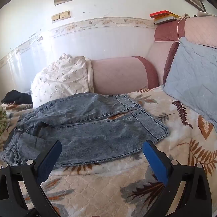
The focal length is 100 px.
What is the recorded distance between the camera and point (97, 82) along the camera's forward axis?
571 millimetres

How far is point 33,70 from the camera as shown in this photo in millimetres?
710

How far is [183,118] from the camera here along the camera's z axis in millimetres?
327

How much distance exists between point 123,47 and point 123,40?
2.62 inches

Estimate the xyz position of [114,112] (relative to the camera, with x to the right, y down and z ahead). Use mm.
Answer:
(26, 14, 411)

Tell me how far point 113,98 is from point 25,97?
58.3cm

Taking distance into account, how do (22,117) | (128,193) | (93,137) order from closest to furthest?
1. (128,193)
2. (93,137)
3. (22,117)

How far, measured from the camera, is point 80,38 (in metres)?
0.67

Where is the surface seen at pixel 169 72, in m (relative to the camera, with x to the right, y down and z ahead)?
(0.376, -0.222, 0.524)

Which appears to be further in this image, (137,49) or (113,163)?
(137,49)

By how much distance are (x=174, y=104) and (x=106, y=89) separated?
0.38 m

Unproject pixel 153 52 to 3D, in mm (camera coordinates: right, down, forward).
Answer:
(375, -452, 688)

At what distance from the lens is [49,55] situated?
686mm

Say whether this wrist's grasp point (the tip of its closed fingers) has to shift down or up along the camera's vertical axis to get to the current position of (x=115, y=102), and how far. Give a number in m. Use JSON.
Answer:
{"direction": "up", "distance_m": 0.071}

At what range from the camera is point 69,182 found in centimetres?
17.5

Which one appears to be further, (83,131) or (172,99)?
(172,99)

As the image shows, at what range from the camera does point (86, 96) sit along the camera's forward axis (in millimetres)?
479

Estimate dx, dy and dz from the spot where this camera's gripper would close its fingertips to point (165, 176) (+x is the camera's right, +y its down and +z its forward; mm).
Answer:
(53, 11, -72)

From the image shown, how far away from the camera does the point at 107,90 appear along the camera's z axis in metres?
0.59

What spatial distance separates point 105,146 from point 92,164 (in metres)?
0.06

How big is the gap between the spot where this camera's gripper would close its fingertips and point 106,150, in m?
0.14

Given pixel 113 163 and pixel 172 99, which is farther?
pixel 172 99

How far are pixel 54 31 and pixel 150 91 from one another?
0.89 metres

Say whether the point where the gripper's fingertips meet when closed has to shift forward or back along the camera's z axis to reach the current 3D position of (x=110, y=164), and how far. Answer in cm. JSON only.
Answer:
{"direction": "forward", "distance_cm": 8.7}

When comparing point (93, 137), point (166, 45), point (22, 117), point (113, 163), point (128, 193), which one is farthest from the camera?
point (166, 45)

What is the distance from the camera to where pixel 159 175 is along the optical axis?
0.07m

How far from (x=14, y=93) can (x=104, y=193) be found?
90.0cm
